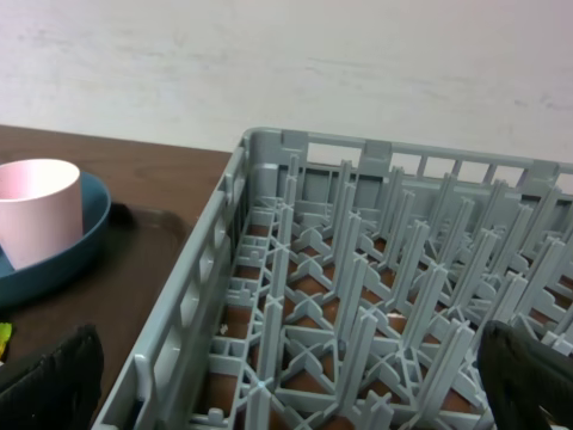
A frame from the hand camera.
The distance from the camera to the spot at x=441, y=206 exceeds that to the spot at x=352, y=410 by 16.5 centimetres.
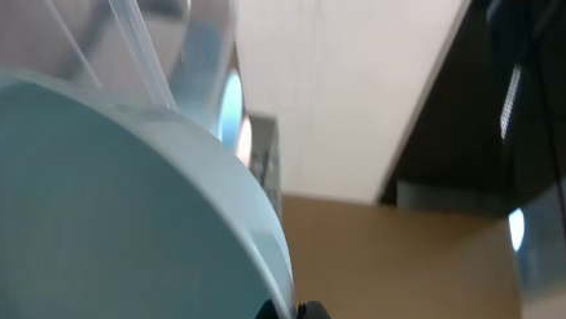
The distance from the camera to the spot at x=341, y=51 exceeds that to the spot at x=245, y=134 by 27.7 centimetres.
